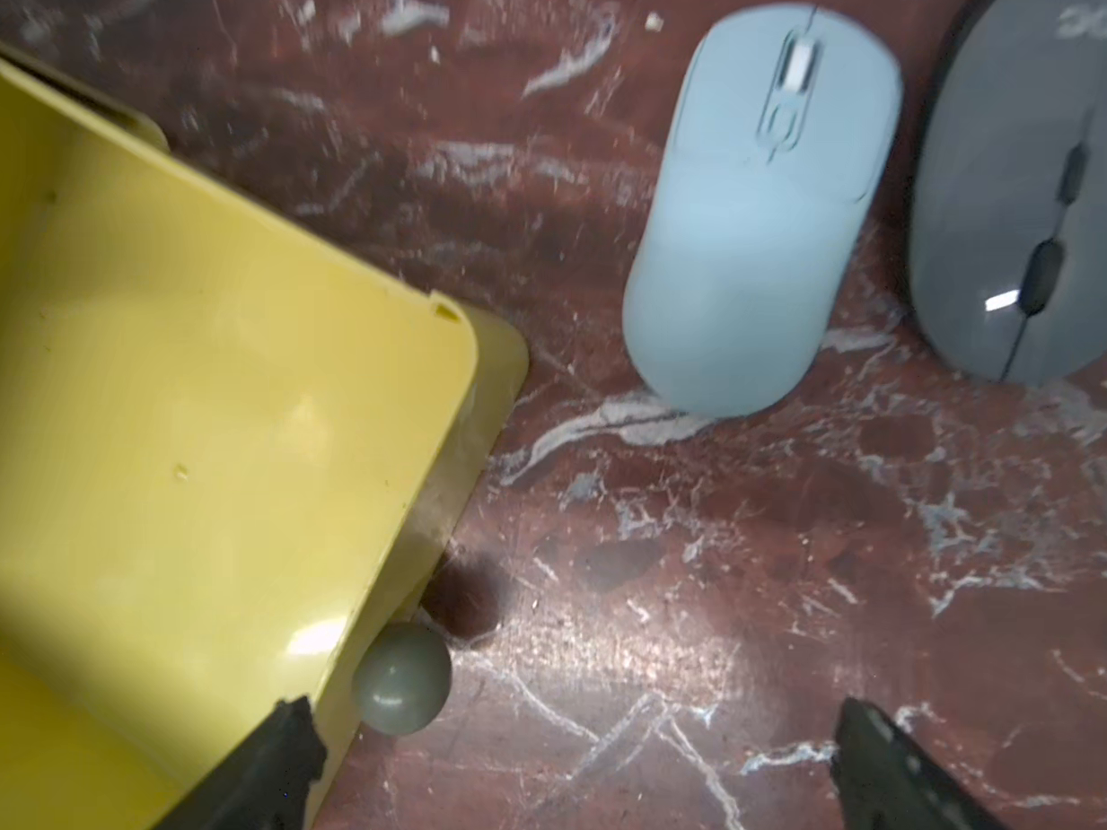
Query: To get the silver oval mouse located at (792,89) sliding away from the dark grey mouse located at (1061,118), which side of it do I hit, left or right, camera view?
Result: right
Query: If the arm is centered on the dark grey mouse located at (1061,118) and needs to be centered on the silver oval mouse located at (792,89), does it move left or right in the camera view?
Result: left
